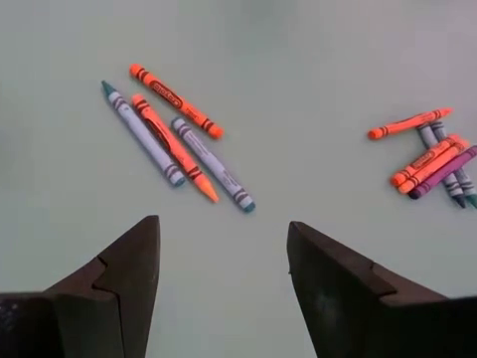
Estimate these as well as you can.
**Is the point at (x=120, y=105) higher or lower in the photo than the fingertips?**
higher

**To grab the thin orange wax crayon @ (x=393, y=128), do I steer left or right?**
right

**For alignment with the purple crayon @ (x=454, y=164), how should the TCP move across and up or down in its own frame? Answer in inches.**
right: 8.2in and down: 1.1in

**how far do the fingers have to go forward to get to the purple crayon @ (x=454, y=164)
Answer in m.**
about 0.164m

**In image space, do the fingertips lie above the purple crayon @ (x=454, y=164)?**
no

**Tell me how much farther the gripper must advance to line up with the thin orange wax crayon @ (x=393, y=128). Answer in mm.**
about 179mm

